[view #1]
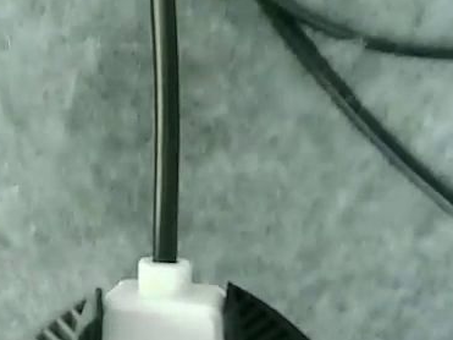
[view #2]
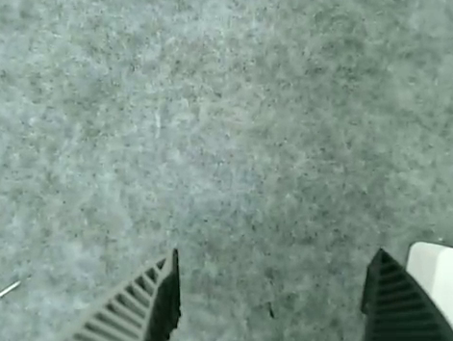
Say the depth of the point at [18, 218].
approximately 4.9 inches

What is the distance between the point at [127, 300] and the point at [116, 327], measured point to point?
approximately 0.3 inches

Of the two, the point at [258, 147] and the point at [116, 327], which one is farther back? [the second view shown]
the point at [258, 147]

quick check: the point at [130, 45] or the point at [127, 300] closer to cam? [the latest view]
the point at [127, 300]

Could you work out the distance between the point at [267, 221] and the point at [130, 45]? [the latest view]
approximately 2.7 inches

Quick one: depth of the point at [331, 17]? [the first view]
approximately 5.2 inches

